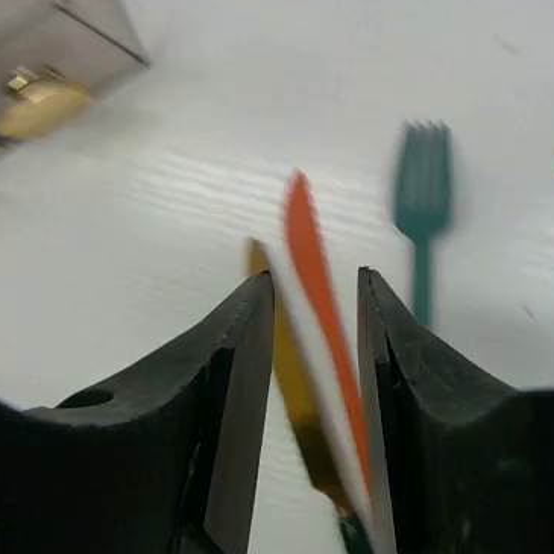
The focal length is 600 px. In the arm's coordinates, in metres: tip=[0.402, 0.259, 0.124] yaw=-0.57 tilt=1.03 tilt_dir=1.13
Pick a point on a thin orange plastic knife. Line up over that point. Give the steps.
Thin orange plastic knife: pixel (301, 219)
Going straight down, the gripper lands at: (372, 288)
Error right in the image ~ -0.029 m
Error up in the image ~ 0.028 m
Image right, in the arm's axes = (cos(yaw), sin(yaw)) = (cos(-0.57), sin(-0.57)) = (0.842, -0.540)
Image up, in the arm's axes = (-sin(yaw), cos(yaw)) = (0.540, 0.842)
Move = error right * image right + error up * image up = -0.029 * (0.842, -0.540) + 0.028 * (0.540, 0.842) = (-0.009, 0.039) m
Goal = tip + move = (0.402, 0.259) + (-0.009, 0.039) = (0.393, 0.298) m
Length of the move = sqrt((-0.009)**2 + 0.039**2) = 0.040 m
Lined up before moving (within 0.02 m)? 0.040 >= 0.02, so no
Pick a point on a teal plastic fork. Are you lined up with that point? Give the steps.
Teal plastic fork: pixel (424, 196)
Going straight down, the gripper lands at: (372, 288)
Error right in the image ~ 0.021 m
Error up in the image ~ 0.035 m
Image right, in the arm's axes = (cos(yaw), sin(yaw)) = (cos(-0.57), sin(-0.57)) = (0.842, -0.540)
Image up, in the arm's axes = (-sin(yaw), cos(yaw)) = (0.540, 0.842)
Move = error right * image right + error up * image up = 0.021 * (0.842, -0.540) + 0.035 * (0.540, 0.842) = (0.037, 0.018) m
Goal = tip + move = (0.402, 0.259) + (0.037, 0.018) = (0.439, 0.277) m
Length of the move = sqrt(0.037**2 + 0.018**2) = 0.041 m
Lined up (within 0.02 m)? 0.041 >= 0.02, so no
